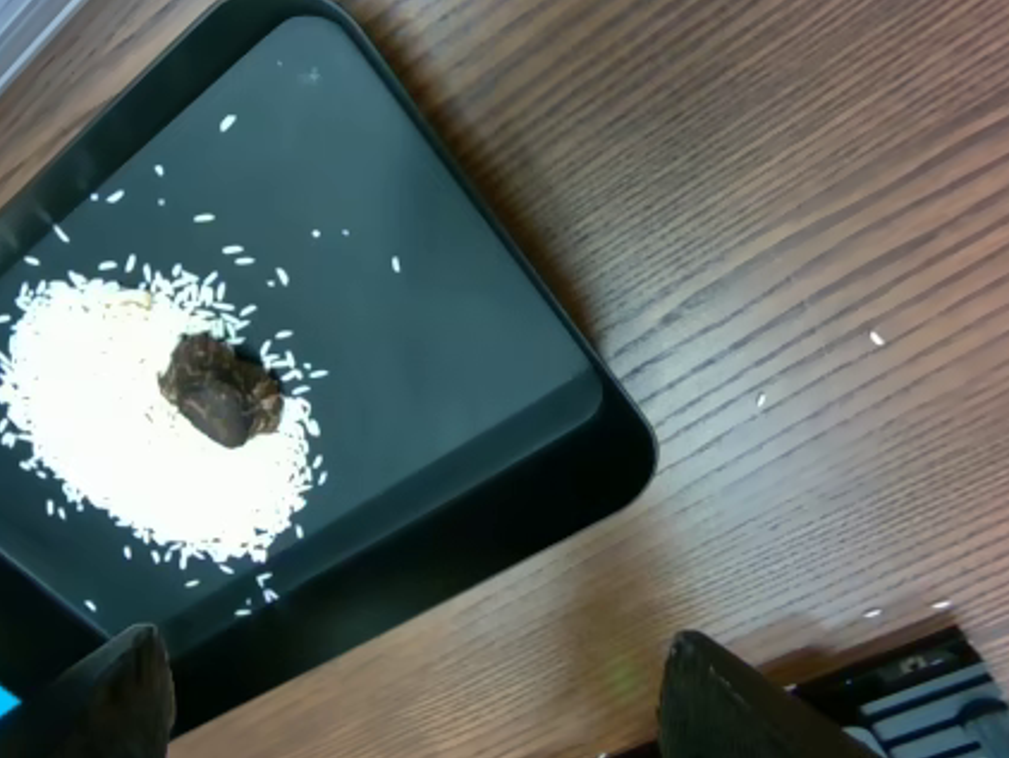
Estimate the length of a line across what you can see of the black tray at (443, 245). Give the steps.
Physical span ≈ 20.0 cm
Opposite edges: (11, 202), (341, 654)
Span in the image = √((341 - 11)² + (654 - 202)²) = 560 px
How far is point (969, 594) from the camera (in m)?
0.314
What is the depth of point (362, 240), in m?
0.252
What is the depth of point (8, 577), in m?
0.329
